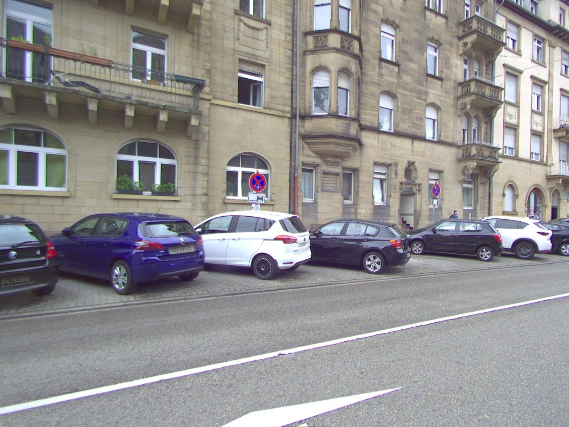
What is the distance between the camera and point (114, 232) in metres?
7.08

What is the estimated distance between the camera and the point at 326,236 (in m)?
10.3

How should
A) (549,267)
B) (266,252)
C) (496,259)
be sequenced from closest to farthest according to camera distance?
1. (266,252)
2. (549,267)
3. (496,259)

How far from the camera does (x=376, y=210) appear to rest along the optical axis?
1796cm

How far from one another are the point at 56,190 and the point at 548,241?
18.3m

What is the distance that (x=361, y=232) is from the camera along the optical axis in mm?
10007

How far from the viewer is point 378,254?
9545mm

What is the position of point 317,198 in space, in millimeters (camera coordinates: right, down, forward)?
(1536, -654, 16219)

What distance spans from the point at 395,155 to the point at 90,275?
15.3 metres

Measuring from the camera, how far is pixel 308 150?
1593cm

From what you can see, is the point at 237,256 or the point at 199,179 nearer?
the point at 237,256

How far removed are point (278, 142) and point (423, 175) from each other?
925cm

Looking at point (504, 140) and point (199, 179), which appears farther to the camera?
point (504, 140)

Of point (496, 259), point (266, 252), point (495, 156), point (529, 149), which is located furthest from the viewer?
point (529, 149)

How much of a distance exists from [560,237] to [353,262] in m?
11.7

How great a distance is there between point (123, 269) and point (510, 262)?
1251 cm

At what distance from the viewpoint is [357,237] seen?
9828 millimetres

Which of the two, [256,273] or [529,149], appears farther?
[529,149]

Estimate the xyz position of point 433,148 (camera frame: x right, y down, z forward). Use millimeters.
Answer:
(8665, -3637, 19877)

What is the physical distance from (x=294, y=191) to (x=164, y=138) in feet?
18.8

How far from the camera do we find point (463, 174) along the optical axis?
2066cm

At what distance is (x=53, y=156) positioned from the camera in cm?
1175

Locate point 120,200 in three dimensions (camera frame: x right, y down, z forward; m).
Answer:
(-5.48, -0.41, 12.10)
